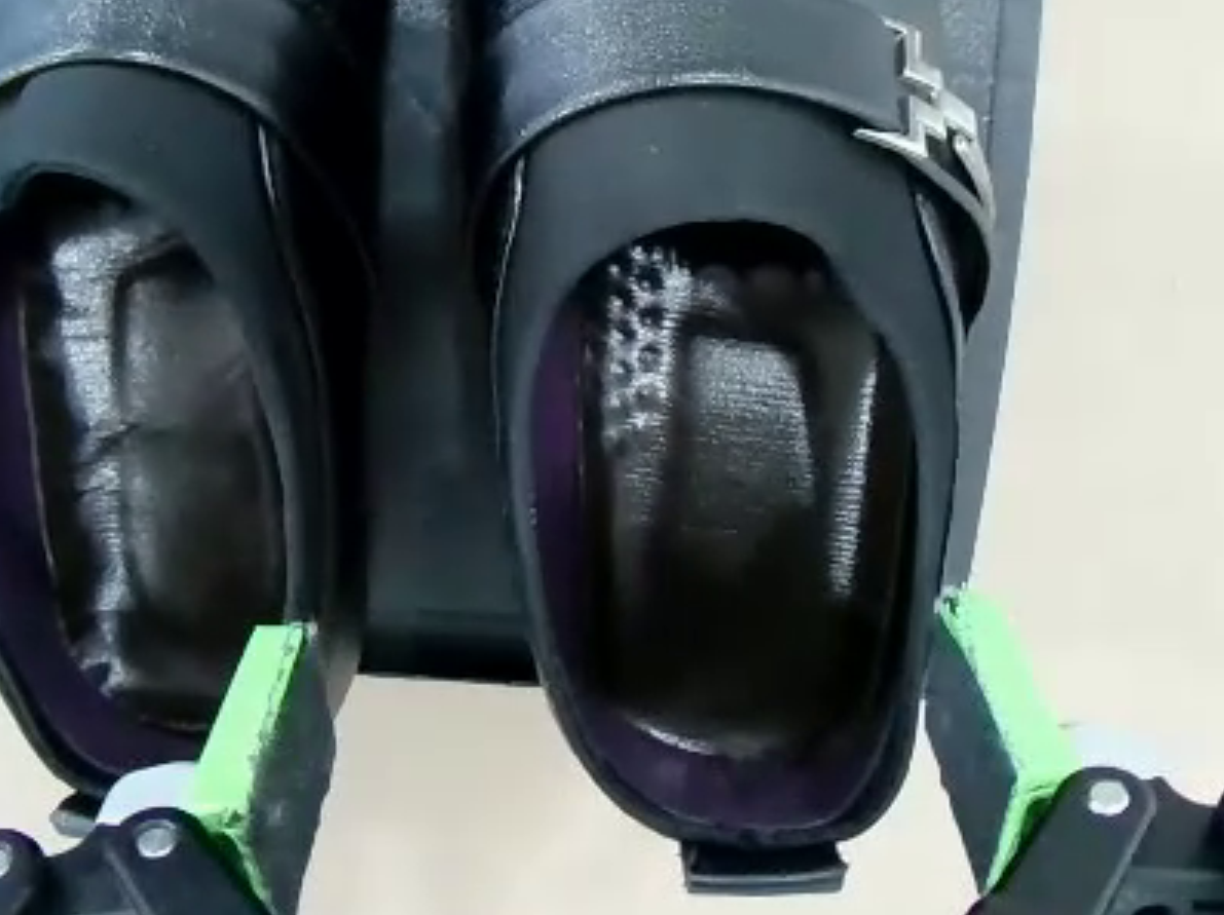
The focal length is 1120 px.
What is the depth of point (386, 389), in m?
0.237
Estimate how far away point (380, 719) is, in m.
0.304
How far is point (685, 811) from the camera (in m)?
0.158
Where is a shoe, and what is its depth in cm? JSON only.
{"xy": [735, 201], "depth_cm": 13.8}
